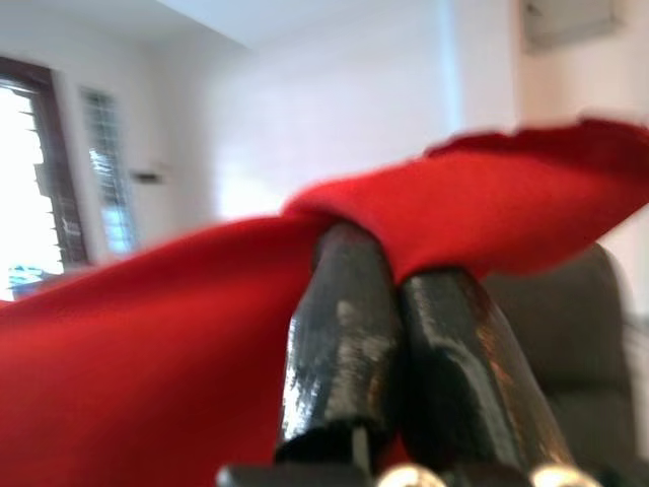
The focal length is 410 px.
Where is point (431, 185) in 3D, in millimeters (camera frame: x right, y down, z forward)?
(17, -9, 69)

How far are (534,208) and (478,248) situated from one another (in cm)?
1.3

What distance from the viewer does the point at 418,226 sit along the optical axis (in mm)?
64

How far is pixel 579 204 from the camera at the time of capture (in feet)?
0.230

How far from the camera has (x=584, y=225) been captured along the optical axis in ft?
0.248

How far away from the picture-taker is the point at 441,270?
0.060 metres

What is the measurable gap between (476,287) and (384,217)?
1.8cm

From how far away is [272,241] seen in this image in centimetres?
8.9

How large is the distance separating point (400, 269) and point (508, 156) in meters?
0.032

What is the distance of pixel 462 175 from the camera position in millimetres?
68

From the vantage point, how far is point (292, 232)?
9.0 cm

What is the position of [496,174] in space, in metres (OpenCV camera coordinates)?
(0.028, -0.011, 0.068)

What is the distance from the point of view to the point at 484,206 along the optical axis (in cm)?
6.5

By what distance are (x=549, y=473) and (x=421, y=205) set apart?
4.0 centimetres

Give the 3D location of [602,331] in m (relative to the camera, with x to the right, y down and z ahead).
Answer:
(0.460, 0.151, 0.683)

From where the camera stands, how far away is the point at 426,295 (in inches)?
2.24

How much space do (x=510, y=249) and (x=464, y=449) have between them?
0.104 feet
